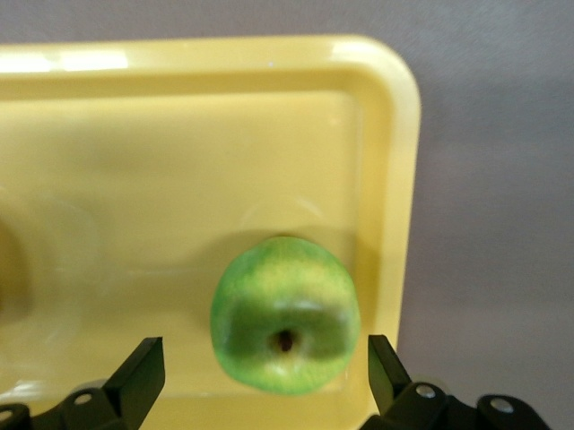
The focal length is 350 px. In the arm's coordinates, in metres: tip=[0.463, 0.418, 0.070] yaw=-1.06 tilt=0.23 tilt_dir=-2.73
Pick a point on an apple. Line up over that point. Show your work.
Apple: pixel (285, 320)
Spot straight below the gripper: (266, 342)
Gap right in the image ≈ 0.010 m
Gap up in the image ≈ 0.014 m
Image right, in the arm's axes = (cos(yaw), sin(yaw)) = (cos(-1.06), sin(-1.06)) = (0.489, -0.872)
Image up, in the arm's axes = (-sin(yaw), cos(yaw)) = (0.872, 0.489)
Move = gap right × image right + gap up × image up = 0.010 × (0.489, -0.872) + 0.014 × (0.872, 0.489) = (0.017, -0.002) m
New position = tip + move = (0.463, 0.418) + (0.017, -0.002) = (0.480, 0.416) m
Length of the move = √(0.017² + (-0.002)²) = 0.017 m
Lined up before the move (within 0.02 m)? 0.017 < 0.02, so yes
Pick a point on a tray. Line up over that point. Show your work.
Tray: pixel (156, 157)
Spot straight below the gripper: (266, 342)
Gap right in the image ≈ -0.064 m
Gap up in the image ≈ 0.077 m
Image right, in the arm's axes = (cos(yaw), sin(yaw)) = (cos(-1.06), sin(-1.06)) = (0.489, -0.872)
Image up, in the arm's axes = (-sin(yaw), cos(yaw)) = (0.872, 0.489)
Move = gap right × image right + gap up × image up = -0.064 × (0.489, -0.872) + 0.077 × (0.872, 0.489) = (0.036, 0.093) m
New position = tip + move = (0.463, 0.418) + (0.036, 0.093) = (0.499, 0.511) m
Length of the move = √(0.036² + 0.093²) = 0.100 m
Lined up before the move (within 0.02 m)? 0.100 ≥ 0.02, so no
